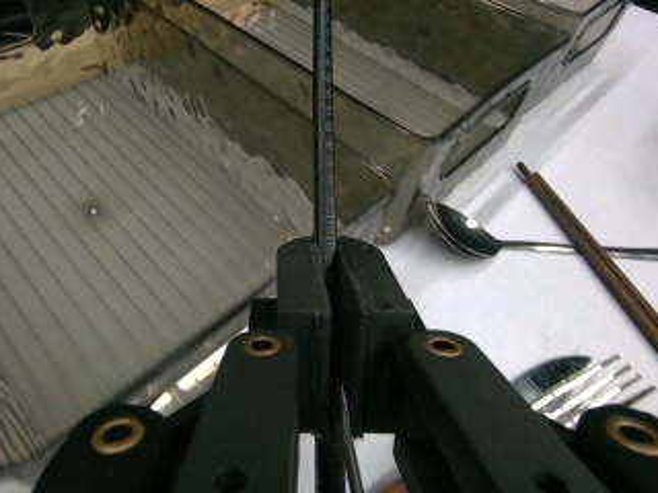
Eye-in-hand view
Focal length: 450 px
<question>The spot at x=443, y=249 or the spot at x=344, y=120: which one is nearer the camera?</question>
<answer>spot at x=344, y=120</answer>
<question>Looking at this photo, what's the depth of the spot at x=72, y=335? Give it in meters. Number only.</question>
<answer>0.192</answer>
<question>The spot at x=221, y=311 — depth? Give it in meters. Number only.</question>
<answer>0.211</answer>
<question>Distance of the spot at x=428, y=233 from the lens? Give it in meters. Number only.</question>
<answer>0.264</answer>
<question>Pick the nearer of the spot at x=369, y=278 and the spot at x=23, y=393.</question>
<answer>spot at x=369, y=278</answer>
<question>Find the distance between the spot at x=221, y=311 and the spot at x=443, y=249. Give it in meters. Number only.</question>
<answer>0.128</answer>
